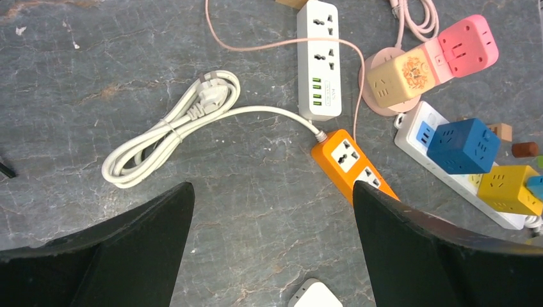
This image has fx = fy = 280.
With x counting up from the image's left edge, would assigning the white socket strip @ column 462, row 183's x to the orange socket strip @ column 342, row 160 by mistake give an x that is too large or too small? too large
From the camera's view, does putting your hand on the left side of the white socket strip @ column 462, row 183 and pushing move the white socket strip @ column 462, row 183 toward the orange socket strip @ column 342, row 160? no
